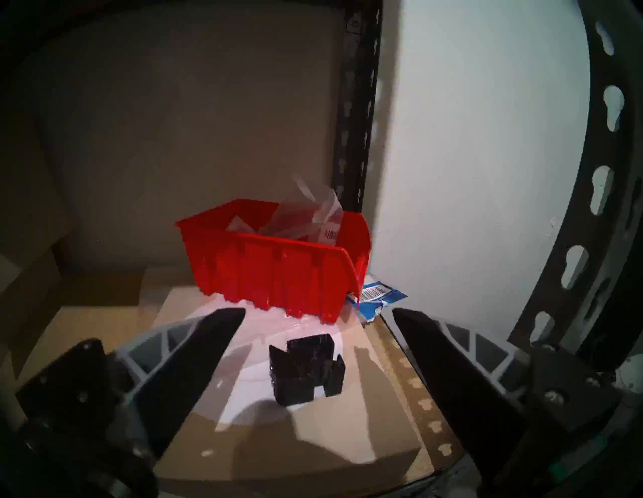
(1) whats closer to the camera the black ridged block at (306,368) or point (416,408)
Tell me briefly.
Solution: The black ridged block at (306,368) is closer to the camera.
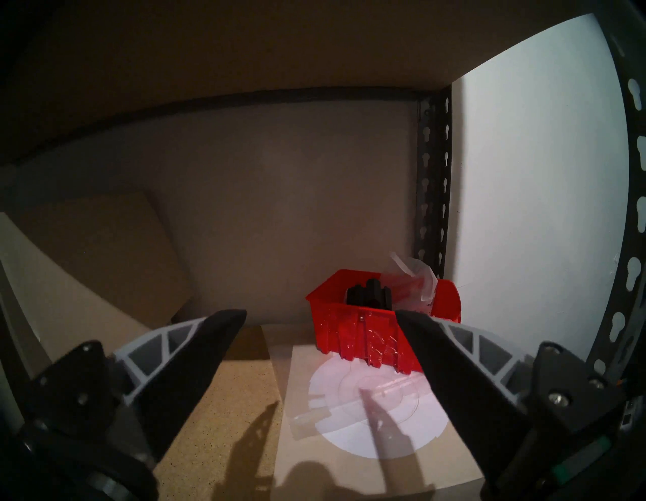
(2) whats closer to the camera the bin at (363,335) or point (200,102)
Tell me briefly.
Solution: The bin at (363,335) is closer to the camera.
